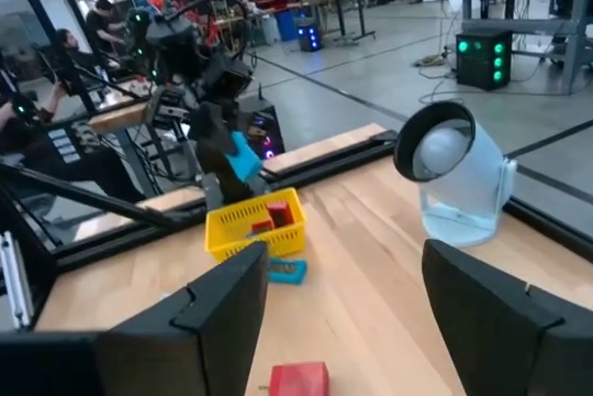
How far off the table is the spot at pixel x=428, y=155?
Around 13.2 cm.
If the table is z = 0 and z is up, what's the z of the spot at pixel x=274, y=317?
Around 0.0 cm.
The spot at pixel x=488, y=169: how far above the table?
Around 11.8 cm.
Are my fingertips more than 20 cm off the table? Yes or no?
Yes.
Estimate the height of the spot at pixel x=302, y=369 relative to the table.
Around 2.8 cm.
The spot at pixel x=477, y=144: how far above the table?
Around 15.7 cm.
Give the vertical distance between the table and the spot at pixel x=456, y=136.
Around 15.4 cm.
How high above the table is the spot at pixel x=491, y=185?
Around 8.9 cm.
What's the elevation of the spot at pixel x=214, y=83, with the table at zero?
Around 25.6 cm.
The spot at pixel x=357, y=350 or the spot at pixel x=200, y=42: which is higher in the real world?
The spot at pixel x=200, y=42.
